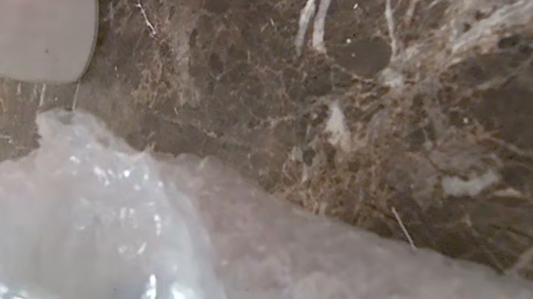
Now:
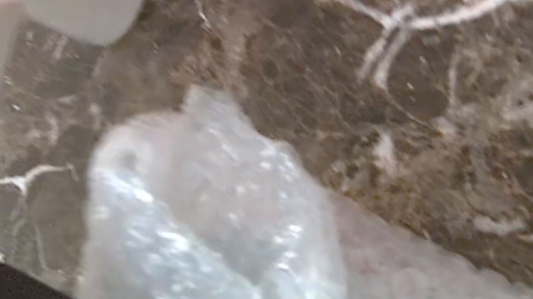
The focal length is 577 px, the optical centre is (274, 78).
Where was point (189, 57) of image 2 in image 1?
[144, 72]
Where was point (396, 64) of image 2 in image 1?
[330, 20]
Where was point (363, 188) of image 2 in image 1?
[323, 173]
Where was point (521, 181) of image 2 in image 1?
[484, 122]
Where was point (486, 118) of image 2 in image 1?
[433, 56]
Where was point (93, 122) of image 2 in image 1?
hidden
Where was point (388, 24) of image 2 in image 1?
out of view
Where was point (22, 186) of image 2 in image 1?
hidden
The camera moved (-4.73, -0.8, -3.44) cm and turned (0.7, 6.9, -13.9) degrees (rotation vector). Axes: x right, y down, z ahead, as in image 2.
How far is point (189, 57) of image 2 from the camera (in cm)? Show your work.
Match in image 1: (144, 72)
Lens distortion: small
With the camera's turn undone = (144, 72) rotated by (-0.7, -6.9, 13.9) degrees = (74, 38)
Disparity in x = 74 − 189 = -115 px
Pixels from centre = 74 − 274 = -200 px
Depth = (focal length × move right − pixels from centre × move ahead) ÷ disparity = (577 × (-4.73) − (-200) × (-3.44)) ÷ (-115) = (-2729.21 − 688) ÷ (-115) = -3417.21 ÷ (-115) = 29.7 cm
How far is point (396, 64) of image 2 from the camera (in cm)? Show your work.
Match in image 1: (330, 20)
Lens distortion: small
With the camera's turn undone = (330, 20) rotated by (-0.7, -6.9, 13.9) degrees = (272, 34)
Disparity in x = 272 − 396 = -124 px
Pixels from centre = 272 − 274 = -2 px
Depth = (focal length × move right − pixels from centre × move ahead) ÷ disparity = (577 × (-4.73) − (-2) × (-3.44)) ÷ (-124) = (-2729.21 − 6.88) ÷ (-124) = -2736.09 ÷ (-124) = 22.1 cm
